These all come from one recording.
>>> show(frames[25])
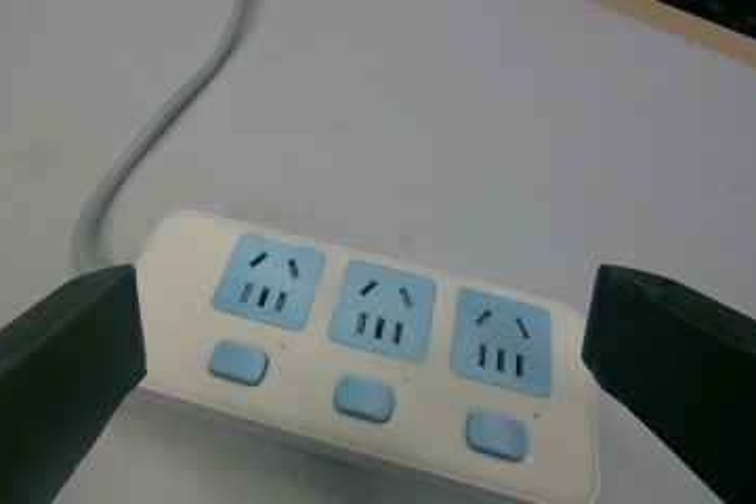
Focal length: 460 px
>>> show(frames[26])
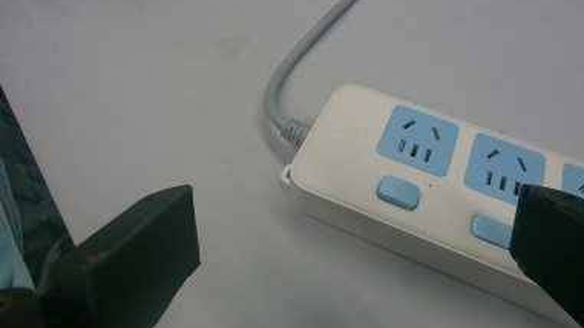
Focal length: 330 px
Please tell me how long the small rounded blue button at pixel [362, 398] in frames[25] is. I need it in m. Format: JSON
{"result_m": 0.018}
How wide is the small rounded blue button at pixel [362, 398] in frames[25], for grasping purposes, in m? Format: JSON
{"result_m": 0.012}
